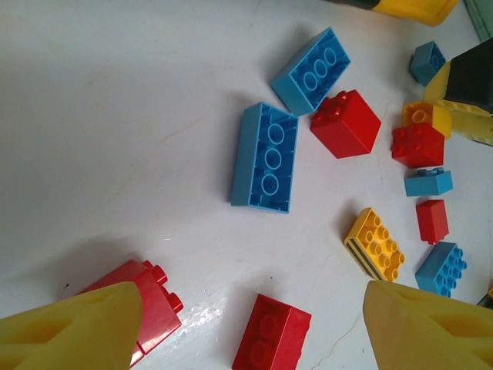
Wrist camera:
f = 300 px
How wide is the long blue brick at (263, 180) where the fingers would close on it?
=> It measures about 1.4 in.
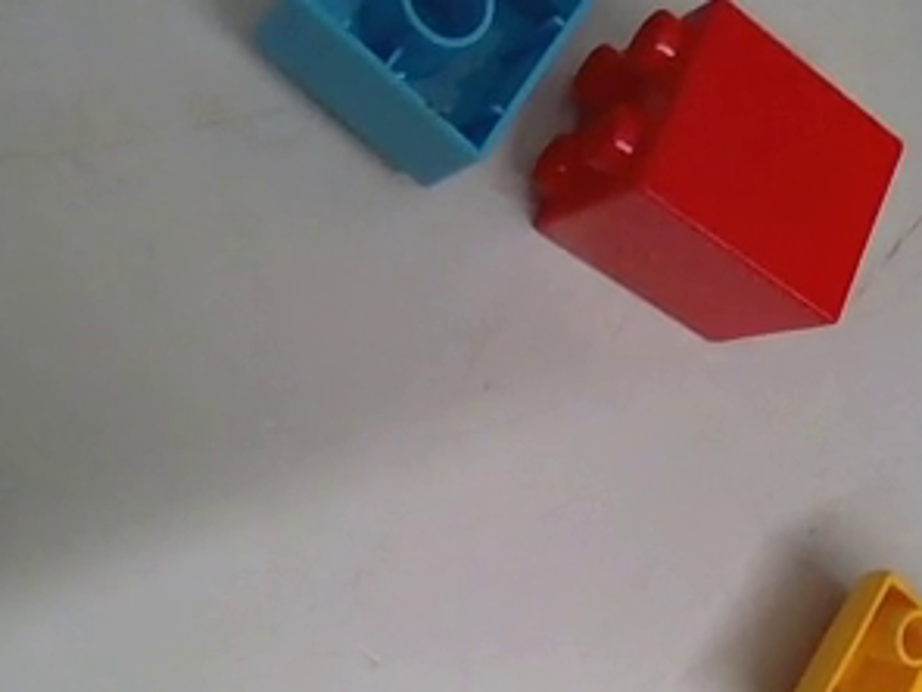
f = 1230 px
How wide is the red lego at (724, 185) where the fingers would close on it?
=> It measures about 1.9 in.
